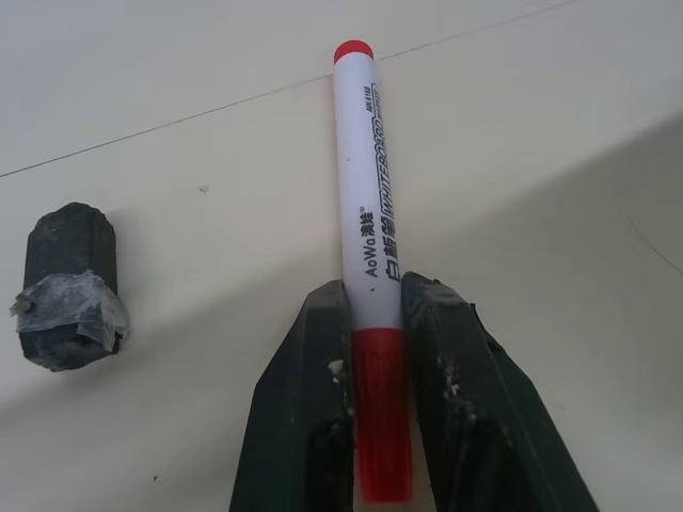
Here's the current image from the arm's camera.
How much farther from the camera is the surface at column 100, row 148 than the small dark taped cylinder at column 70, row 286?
4.3 centimetres
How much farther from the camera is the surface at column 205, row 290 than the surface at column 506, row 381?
3.8 centimetres
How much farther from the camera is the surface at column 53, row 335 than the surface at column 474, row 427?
2.1 centimetres
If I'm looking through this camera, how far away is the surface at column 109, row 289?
9.5 centimetres
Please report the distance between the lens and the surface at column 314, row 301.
8.5 centimetres
